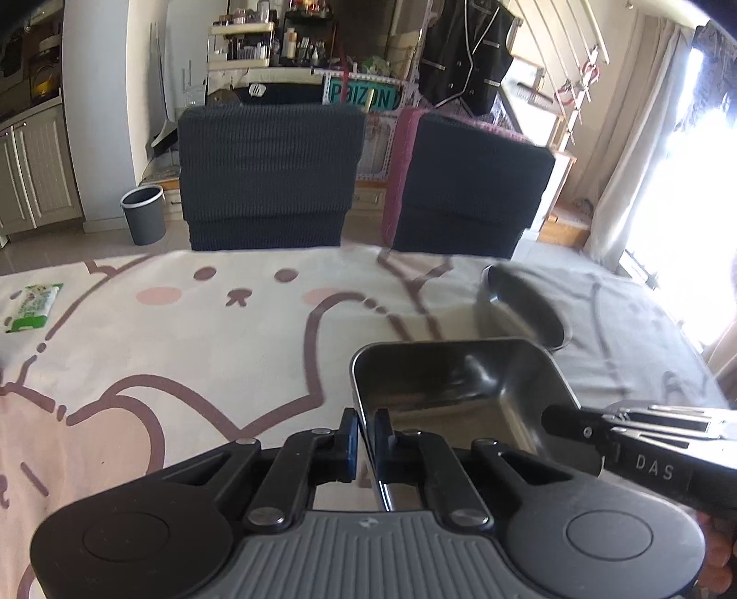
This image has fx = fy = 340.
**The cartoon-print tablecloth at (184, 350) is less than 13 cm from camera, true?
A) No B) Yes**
A)

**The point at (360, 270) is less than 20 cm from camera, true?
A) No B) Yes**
A)

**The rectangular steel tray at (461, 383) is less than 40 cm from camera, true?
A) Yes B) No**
A)

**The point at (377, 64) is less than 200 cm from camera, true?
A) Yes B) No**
A)

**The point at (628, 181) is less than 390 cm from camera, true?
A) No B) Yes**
B)

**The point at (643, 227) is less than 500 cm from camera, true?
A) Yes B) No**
A)

